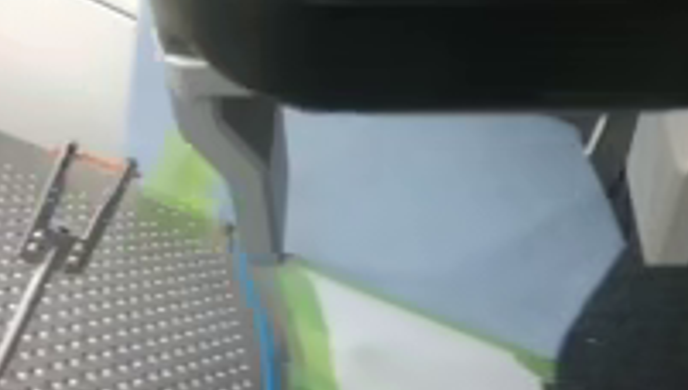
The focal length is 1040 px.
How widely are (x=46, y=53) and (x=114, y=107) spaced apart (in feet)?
0.345

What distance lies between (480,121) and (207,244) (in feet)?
2.023

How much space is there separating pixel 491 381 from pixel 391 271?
0.599 feet

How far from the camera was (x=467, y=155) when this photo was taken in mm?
1325

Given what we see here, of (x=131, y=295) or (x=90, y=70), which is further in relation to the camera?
(x=90, y=70)

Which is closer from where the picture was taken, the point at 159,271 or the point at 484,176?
the point at 159,271

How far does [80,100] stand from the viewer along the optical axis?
1.334 meters

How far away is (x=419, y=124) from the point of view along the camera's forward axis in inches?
52.39

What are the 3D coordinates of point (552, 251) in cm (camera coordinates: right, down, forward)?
(25.2, 6.8, 124.6)

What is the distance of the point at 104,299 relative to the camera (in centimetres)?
71.4

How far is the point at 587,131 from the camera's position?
4.945ft

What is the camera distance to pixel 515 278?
3.856 ft

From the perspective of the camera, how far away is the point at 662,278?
0.933 metres

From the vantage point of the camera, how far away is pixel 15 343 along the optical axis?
0.509m

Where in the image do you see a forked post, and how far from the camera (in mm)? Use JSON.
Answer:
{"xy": [53, 230], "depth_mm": 489}

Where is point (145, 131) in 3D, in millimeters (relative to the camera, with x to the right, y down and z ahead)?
(-200, -64, 1055)

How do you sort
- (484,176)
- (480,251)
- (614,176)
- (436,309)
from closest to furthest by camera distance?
(436,309) < (480,251) < (484,176) < (614,176)

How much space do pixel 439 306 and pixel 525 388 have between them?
0.436 ft
